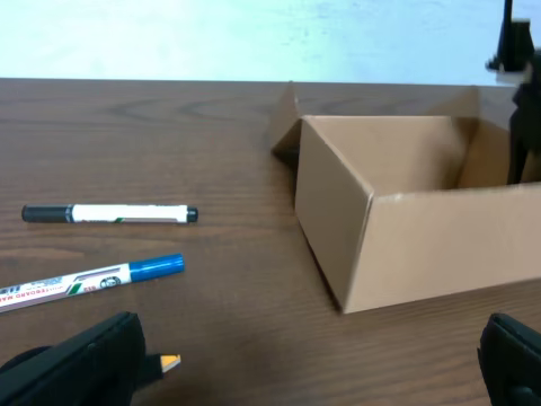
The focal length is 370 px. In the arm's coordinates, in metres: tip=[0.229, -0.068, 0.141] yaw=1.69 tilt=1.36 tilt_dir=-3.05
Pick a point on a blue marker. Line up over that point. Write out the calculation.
Blue marker: pixel (5, 299)
Where the gripper would land: below the image
Gap right in the image ≈ -0.182 m
Gap up in the image ≈ 0.093 m
Image right, in the arm's axes = (cos(yaw), sin(yaw)) = (cos(1.69), sin(1.69)) = (-0.119, 0.993)
Image up, in the arm's axes = (-sin(yaw), cos(yaw)) = (-0.993, -0.119)
Move = gap right × image right + gap up × image up = -0.182 × (-0.119, 0.993) + 0.093 × (-0.993, -0.119) = (-0.071, -0.192) m
New position = tip + move = (0.229, -0.068) + (-0.071, -0.192) = (0.158, -0.260) m
Distance to move = √((-0.071)² + (-0.192)²) = 0.205 m
Lined up before moving (within 0.02 m)? 0.205 ≥ 0.02, so no
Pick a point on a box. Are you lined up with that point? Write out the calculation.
Box: pixel (423, 231)
Where the gripper would land: below the image
Gap right in the image ≈ 0.085 m
Gap up in the image ≈ 0.124 m
Image right, in the arm's axes = (cos(yaw), sin(yaw)) = (cos(1.69), sin(1.69)) = (-0.119, 0.993)
Image up, in the arm's axes = (-sin(yaw), cos(yaw)) = (-0.993, -0.119)
Move = gap right × image right + gap up × image up = 0.085 × (-0.119, 0.993) + 0.124 × (-0.993, -0.119) = (-0.133, 0.070) m
New position = tip + move = (0.229, -0.068) + (-0.133, 0.070) = (0.096, 0.002) m
Distance to move = √((-0.133)² + 0.070²) = 0.150 m
Lined up (within 0.02 m)? 0.150 ≥ 0.02, so no
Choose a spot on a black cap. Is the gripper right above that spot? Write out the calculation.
Black cap: pixel (54, 213)
Where the gripper would land: below the image
Gap right in the image ≈ -0.196 m
Gap up in the image ≈ 0.179 m
Image right, in the arm's axes = (cos(yaw), sin(yaw)) = (cos(1.69), sin(1.69)) = (-0.119, 0.993)
Image up, in the arm's axes = (-sin(yaw), cos(yaw)) = (-0.993, -0.119)
Move = gap right × image right + gap up × image up = -0.196 × (-0.119, 0.993) + 0.179 × (-0.993, -0.119) = (-0.154, -0.216) m
New position = tip + move = (0.229, -0.068) + (-0.154, -0.216) = (0.075, -0.284) m
Distance to move = √((-0.154)² + (-0.216)²) = 0.265 m
Lined up (within 0.02 m)? 0.265 ≥ 0.02, so no
